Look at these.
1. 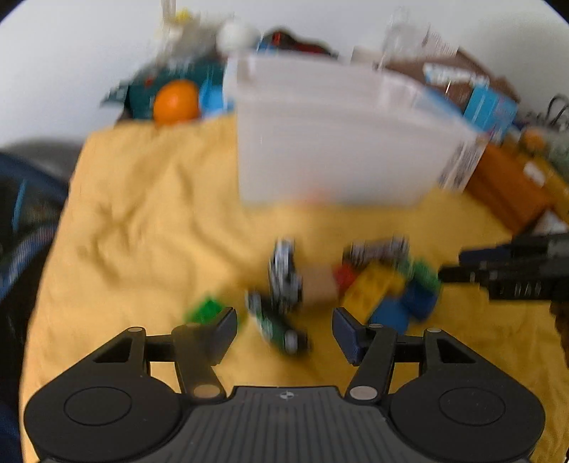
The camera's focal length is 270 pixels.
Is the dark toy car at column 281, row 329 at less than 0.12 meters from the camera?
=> no
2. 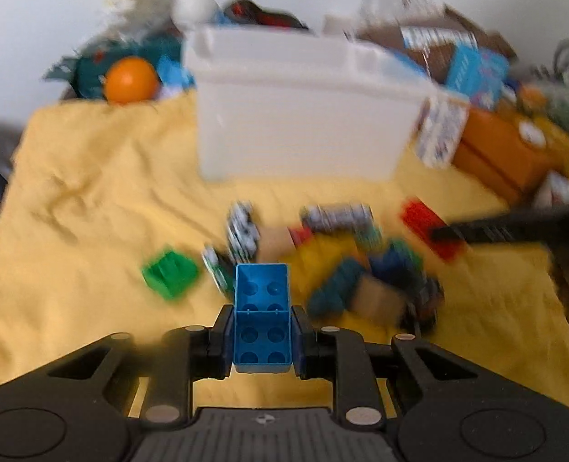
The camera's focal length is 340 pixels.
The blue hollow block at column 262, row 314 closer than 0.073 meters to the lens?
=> no
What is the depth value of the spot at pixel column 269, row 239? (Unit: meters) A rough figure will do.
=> 0.27 meters
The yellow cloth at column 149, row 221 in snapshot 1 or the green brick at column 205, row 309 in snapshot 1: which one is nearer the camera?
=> the green brick
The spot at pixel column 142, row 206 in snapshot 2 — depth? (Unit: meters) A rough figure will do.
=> 0.29 meters
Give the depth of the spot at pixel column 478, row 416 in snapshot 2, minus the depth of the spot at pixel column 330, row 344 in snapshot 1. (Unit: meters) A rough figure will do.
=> -0.14 meters
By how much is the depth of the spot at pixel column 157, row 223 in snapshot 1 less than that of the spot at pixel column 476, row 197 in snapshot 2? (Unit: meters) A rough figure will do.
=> 0.16 meters
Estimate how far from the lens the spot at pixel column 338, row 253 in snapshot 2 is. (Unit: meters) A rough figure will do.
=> 0.27 meters
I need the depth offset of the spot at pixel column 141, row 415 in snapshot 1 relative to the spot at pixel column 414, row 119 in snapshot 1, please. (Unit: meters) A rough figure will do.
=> -0.15 meters
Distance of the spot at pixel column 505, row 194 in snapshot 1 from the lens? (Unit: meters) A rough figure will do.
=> 0.31 meters
